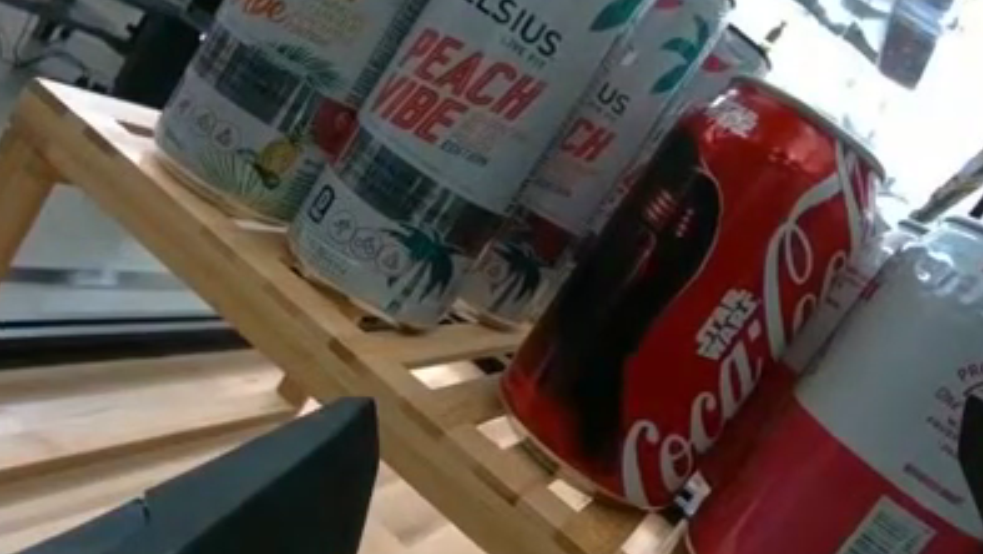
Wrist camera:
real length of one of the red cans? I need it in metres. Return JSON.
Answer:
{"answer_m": 0.119}
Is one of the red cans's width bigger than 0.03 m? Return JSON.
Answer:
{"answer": true}
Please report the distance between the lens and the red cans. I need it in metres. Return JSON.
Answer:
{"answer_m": 0.223}
